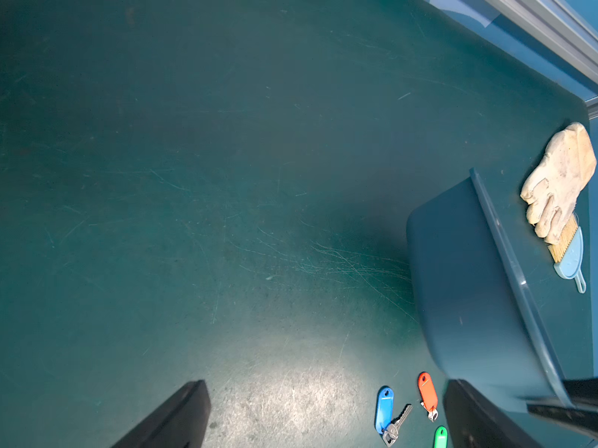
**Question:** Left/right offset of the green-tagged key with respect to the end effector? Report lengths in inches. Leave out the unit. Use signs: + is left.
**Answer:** -6.0

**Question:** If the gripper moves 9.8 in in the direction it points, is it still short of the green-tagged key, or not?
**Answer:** nope

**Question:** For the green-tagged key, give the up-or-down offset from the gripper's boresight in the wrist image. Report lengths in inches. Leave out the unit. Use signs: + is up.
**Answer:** -11.2

